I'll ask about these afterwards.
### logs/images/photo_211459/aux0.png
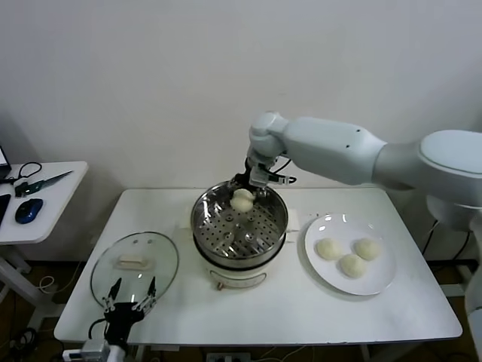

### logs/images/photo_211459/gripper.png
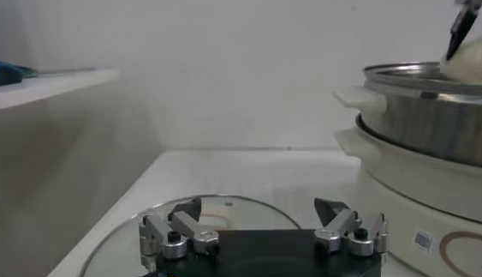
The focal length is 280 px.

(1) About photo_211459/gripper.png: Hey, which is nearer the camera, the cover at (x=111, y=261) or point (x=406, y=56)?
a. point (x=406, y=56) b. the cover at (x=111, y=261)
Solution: b
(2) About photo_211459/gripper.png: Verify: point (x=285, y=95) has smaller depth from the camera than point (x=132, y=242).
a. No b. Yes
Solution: a
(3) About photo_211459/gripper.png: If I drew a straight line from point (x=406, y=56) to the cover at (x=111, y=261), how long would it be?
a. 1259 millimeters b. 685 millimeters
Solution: b
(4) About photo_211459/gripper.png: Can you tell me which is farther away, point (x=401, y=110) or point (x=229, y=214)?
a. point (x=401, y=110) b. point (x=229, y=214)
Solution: b
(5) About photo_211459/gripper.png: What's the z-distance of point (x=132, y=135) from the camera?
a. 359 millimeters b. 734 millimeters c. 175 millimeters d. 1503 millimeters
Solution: b
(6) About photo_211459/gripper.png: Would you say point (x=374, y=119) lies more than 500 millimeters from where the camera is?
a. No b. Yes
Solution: a
